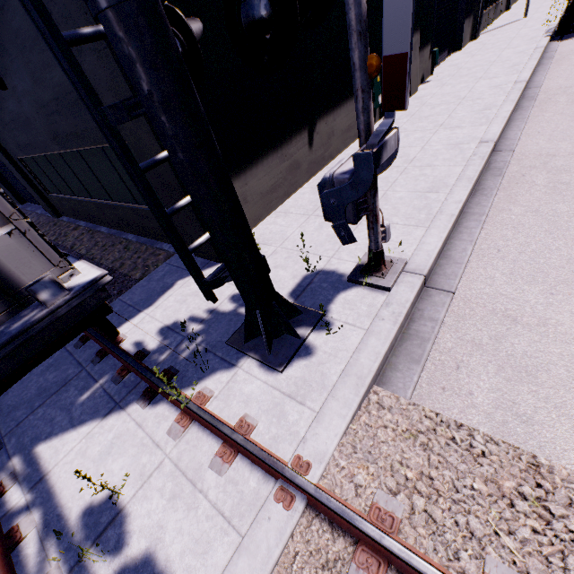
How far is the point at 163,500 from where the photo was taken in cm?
289

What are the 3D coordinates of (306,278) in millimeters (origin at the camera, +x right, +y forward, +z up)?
(328, 4887, 145)

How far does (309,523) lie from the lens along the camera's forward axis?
249 centimetres

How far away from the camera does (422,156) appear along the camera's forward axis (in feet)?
23.7

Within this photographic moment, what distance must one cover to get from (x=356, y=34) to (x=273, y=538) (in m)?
4.49

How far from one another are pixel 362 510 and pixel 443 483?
2.41ft

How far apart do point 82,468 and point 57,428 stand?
0.93m

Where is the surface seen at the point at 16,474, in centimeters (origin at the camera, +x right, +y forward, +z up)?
(-335, 356, -233)

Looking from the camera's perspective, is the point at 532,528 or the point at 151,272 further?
the point at 151,272

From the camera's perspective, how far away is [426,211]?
5.41 m

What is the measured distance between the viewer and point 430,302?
4.07m

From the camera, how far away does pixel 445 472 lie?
2543mm

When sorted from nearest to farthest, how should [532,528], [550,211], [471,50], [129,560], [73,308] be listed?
1. [532,528]
2. [129,560]
3. [73,308]
4. [550,211]
5. [471,50]

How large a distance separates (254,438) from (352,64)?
156 inches

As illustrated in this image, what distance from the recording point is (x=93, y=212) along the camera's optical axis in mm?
9523

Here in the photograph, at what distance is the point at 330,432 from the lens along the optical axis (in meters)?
2.93

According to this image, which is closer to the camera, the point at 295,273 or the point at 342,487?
the point at 342,487

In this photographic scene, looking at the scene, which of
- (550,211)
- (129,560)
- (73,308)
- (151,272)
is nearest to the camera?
(129,560)

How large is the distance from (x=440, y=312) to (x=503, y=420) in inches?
56.4

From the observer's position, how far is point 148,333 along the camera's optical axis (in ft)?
16.1

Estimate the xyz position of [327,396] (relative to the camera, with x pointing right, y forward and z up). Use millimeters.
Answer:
(458, 3225, -1234)

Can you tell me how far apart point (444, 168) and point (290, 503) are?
6.99 metres

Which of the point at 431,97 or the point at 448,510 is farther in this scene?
the point at 431,97
